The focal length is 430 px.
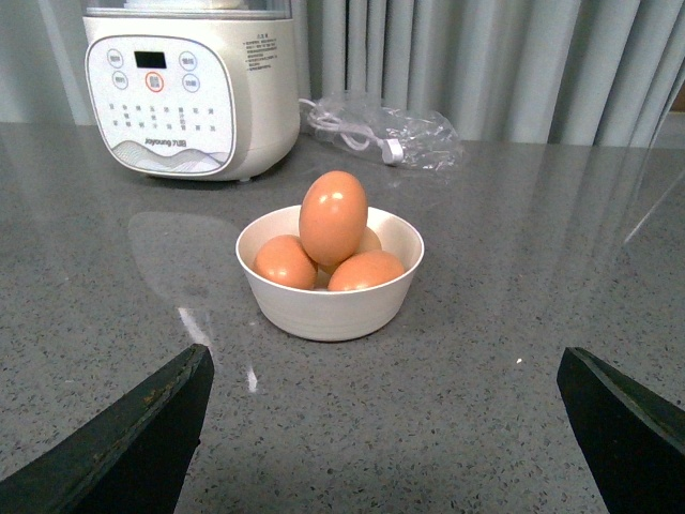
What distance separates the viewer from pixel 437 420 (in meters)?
0.211

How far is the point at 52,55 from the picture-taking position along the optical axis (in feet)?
2.209

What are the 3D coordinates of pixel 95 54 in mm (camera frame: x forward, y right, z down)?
(398, -234, -197)

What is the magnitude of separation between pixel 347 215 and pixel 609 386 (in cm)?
18.8

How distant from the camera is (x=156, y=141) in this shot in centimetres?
43.2

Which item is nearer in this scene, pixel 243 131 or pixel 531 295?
pixel 531 295

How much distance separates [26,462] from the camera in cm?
18.9

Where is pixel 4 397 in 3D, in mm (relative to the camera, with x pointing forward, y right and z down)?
(220, -177, 71)

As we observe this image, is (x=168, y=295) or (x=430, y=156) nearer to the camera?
(x=168, y=295)

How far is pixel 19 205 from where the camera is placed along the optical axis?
1.432 feet

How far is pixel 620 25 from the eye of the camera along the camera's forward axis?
57.7cm

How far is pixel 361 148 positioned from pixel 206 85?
24.4cm

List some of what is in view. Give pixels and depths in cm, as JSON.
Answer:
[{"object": "white bowl", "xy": [320, 315], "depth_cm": 23.7}, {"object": "blender", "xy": [194, 95], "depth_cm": 40.5}, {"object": "egg", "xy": [333, 217], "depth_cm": 25.5}]

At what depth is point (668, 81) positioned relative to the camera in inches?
24.06

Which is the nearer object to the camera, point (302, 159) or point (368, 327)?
point (368, 327)

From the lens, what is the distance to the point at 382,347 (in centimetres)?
25.8

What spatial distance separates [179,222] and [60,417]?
225 mm

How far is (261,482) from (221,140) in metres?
0.337
